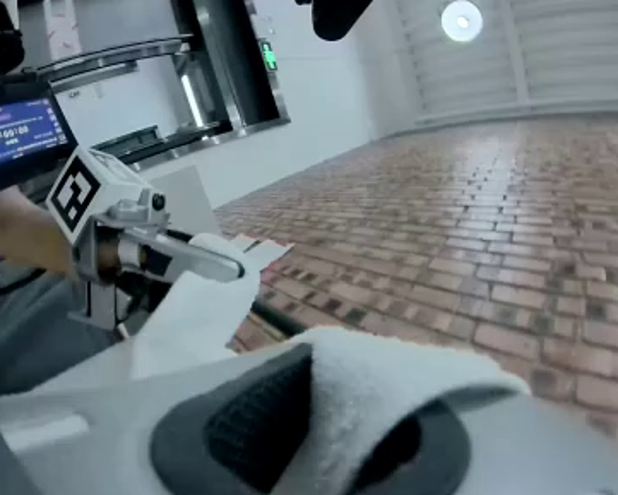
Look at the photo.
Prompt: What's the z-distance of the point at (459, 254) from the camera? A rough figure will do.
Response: 0.6 m

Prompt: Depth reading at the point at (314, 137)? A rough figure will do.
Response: 2.7 m

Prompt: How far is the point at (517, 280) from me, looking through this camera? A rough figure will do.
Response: 0.5 m

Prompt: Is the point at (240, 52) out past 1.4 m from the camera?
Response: yep

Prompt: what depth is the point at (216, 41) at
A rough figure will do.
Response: 2.0 m

